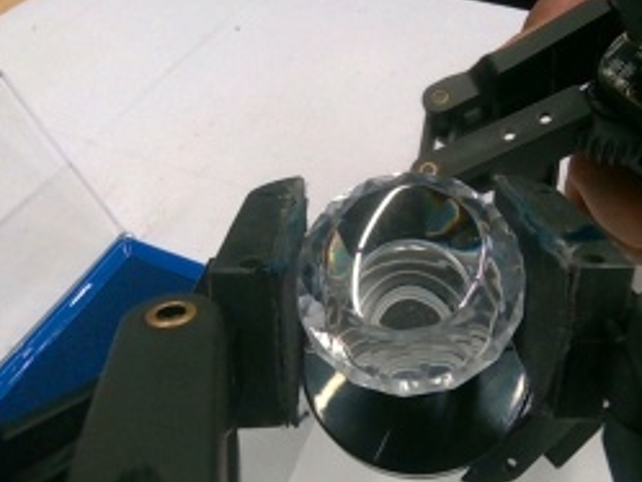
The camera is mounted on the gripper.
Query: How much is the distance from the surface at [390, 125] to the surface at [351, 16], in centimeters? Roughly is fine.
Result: Roughly 14 centimeters in a straight line.
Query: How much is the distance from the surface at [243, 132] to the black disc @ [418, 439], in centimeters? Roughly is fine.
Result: Roughly 27 centimeters in a straight line.
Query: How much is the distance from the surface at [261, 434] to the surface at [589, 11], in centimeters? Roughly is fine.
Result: Roughly 18 centimeters in a straight line.
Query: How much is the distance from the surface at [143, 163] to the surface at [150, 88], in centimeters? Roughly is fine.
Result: Roughly 8 centimeters in a straight line.
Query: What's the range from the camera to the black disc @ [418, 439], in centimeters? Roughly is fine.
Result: 10 centimeters.
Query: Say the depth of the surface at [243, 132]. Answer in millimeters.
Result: It's about 349 millimeters away.
